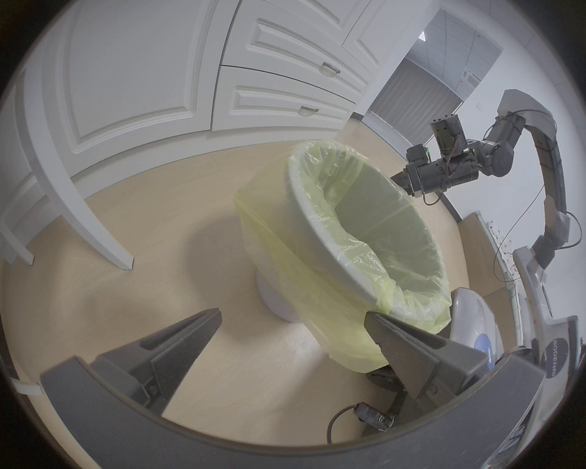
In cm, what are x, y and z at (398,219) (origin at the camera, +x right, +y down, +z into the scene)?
(16.0, -2.4, 21.2)

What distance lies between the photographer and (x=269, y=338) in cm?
25.5

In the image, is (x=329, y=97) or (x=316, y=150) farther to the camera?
(x=329, y=97)

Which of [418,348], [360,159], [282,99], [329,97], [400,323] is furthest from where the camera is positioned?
[329,97]

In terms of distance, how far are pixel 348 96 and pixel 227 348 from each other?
1024mm

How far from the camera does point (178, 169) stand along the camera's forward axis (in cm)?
36.4

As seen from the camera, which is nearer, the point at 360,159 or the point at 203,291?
the point at 360,159

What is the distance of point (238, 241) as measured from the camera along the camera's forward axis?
334 millimetres

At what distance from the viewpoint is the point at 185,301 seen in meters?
0.233

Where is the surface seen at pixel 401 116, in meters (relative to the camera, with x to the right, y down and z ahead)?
(3.257, -3.549, 3.438)

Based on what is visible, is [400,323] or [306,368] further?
[306,368]

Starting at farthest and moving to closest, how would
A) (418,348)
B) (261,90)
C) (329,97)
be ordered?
(329,97) > (261,90) > (418,348)

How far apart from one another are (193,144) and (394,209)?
517mm

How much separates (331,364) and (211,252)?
1.105 ft

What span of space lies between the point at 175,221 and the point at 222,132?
0.308 meters

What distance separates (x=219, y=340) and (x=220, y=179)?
1.272 ft

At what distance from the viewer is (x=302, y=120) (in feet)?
1.899

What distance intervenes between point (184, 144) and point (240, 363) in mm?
534

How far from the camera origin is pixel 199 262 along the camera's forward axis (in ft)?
0.912

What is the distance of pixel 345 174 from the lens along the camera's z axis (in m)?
0.217

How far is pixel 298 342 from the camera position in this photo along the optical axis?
0.880ft

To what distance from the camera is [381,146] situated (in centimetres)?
151.6

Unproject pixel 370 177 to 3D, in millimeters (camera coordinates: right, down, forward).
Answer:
(118, -87, 216)
